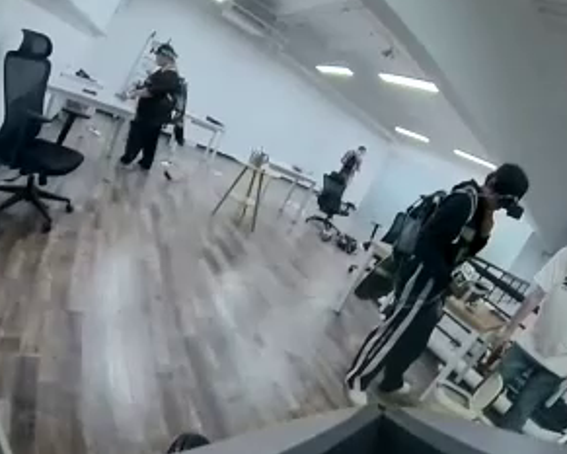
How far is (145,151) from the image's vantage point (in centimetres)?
396.1

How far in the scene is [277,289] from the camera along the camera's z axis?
2.644 metres

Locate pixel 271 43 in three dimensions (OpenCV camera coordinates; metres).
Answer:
(-0.415, -3.873, 6.009)

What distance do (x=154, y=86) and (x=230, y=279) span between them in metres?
2.692

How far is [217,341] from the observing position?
1.713 metres

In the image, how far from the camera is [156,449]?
0.979m

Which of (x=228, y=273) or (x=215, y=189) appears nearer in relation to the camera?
(x=228, y=273)

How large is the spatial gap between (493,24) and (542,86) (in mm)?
1315

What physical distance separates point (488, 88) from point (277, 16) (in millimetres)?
5024

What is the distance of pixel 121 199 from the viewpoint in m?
2.938

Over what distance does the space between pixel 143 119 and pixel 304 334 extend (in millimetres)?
3287

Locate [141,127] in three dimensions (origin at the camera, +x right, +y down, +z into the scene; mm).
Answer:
(-1828, -1253, 3758)

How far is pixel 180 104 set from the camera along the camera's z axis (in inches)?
151.00

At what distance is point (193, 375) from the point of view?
1420mm

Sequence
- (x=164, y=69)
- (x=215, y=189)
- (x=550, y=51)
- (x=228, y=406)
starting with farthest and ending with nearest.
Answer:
(x=215, y=189) → (x=164, y=69) → (x=550, y=51) → (x=228, y=406)

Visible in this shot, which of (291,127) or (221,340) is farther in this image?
(291,127)

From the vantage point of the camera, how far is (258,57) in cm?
614.6

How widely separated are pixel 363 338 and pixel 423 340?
955mm

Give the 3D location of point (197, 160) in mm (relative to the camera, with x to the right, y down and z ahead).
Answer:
(-1707, -1303, 6022)

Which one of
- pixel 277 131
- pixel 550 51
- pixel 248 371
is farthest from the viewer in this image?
pixel 277 131

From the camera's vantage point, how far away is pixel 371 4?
5.178ft

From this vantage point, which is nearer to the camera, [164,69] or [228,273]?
[228,273]

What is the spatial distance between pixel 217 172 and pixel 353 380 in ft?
16.000
